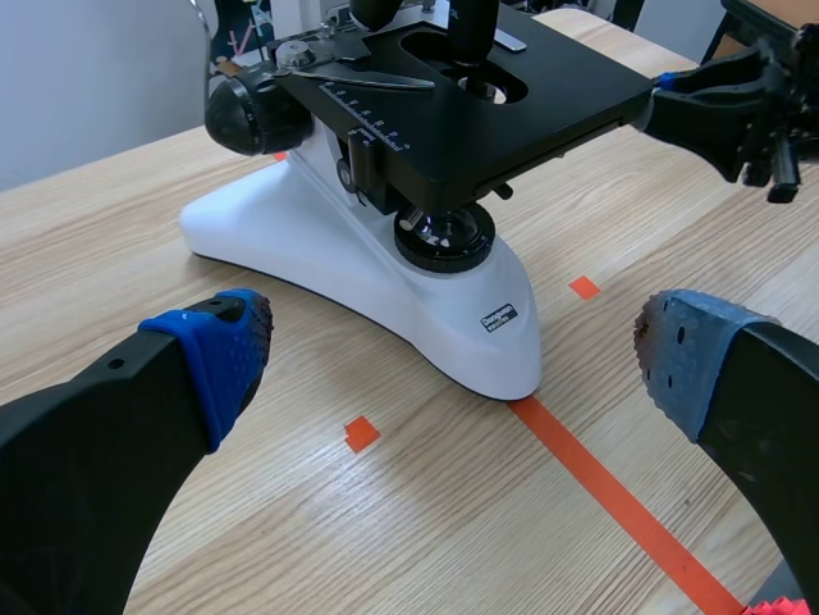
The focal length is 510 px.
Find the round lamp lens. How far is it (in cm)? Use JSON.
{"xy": [444, 237], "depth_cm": 30.6}
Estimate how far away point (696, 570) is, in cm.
27.9
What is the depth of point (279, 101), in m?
0.292
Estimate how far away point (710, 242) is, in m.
0.446
